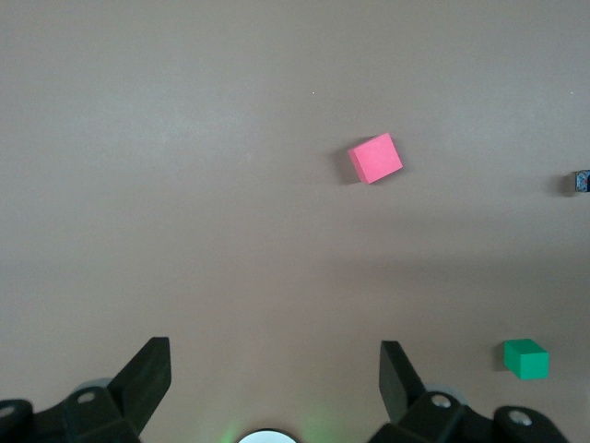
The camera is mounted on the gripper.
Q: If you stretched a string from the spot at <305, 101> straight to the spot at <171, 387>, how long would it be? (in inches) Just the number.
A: 23
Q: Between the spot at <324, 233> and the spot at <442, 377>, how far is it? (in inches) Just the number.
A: 14
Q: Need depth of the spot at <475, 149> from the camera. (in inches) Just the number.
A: 24
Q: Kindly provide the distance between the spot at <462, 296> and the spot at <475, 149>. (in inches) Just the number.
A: 10
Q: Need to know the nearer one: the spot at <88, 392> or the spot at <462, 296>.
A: spot at <88, 392>
